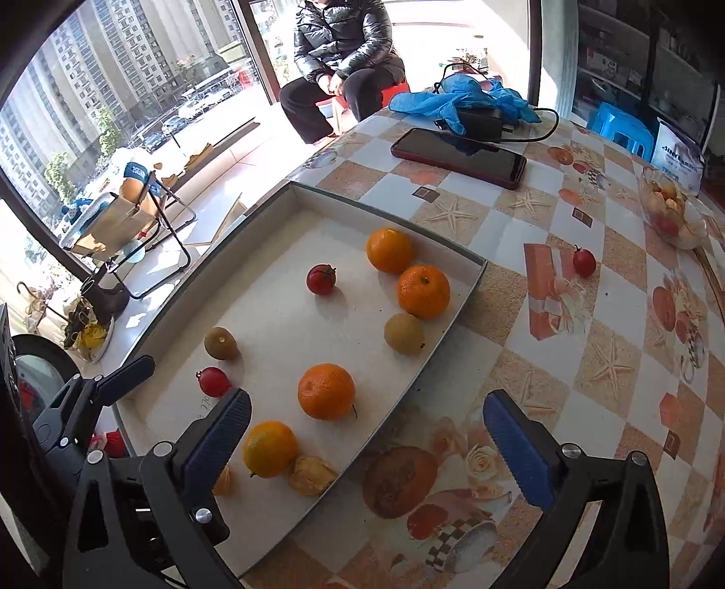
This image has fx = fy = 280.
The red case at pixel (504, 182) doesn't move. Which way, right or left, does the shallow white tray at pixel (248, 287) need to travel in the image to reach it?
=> right
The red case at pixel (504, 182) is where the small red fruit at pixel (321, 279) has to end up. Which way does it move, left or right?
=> right
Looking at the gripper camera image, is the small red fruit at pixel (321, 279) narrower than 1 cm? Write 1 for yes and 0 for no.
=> 0
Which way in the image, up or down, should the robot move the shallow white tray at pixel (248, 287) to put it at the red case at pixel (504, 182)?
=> up
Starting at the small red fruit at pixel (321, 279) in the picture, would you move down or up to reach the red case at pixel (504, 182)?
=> up
